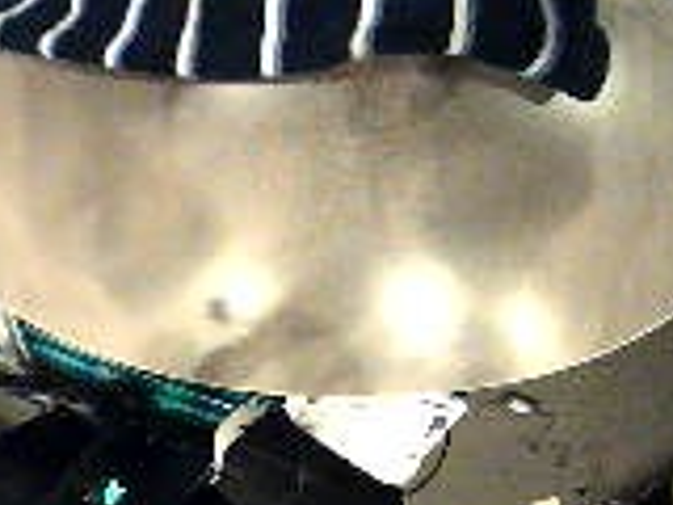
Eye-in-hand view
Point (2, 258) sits 6 in from the camera.
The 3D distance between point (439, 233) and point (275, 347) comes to 4 in.
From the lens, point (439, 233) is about 5 in away.
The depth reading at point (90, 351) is 7 in.
